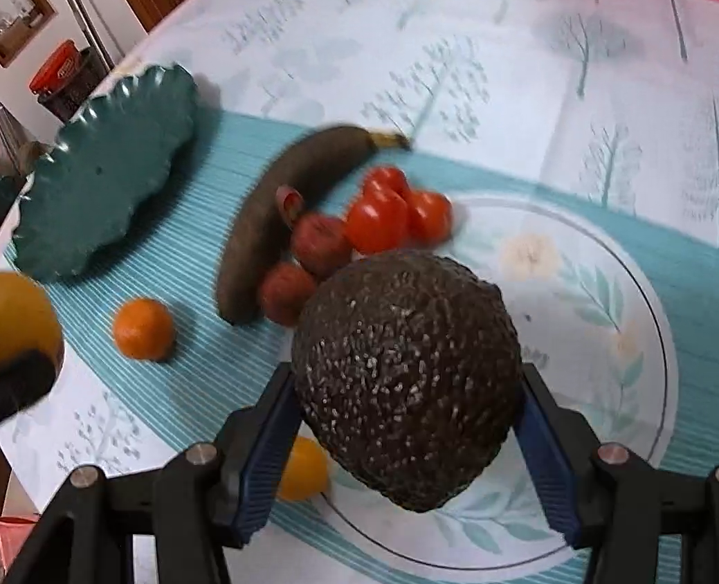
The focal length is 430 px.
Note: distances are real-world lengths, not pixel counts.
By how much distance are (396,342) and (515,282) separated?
0.459ft

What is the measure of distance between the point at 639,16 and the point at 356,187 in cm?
31.2

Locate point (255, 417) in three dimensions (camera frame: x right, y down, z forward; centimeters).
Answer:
(-2.3, 2.8, 8.9)

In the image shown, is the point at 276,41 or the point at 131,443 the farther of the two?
the point at 276,41

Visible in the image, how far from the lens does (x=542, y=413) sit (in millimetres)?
85

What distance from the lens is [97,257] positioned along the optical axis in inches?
11.67

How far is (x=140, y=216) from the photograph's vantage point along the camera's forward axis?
0.299m

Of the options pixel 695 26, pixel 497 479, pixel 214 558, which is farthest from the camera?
pixel 695 26

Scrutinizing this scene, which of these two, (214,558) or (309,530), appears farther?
(309,530)

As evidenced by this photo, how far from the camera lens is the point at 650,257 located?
18.8cm

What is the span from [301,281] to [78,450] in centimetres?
21.0

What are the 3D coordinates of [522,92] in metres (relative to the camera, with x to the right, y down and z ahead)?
(0.110, -0.137, 0.252)

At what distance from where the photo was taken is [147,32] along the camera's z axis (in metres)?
1.086

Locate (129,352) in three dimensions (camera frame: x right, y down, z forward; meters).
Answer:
(-0.135, 0.037, 0.220)

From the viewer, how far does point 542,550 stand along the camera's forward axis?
15.3 centimetres

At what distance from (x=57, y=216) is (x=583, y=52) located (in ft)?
1.594

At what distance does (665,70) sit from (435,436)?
330mm

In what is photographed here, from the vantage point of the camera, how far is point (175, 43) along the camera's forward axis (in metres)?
0.417

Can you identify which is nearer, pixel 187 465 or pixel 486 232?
pixel 187 465

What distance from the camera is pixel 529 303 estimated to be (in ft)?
0.653

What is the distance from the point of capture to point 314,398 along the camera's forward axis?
95 mm

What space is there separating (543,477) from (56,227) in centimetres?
41.8

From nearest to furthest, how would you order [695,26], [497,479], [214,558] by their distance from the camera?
[214,558] → [497,479] → [695,26]
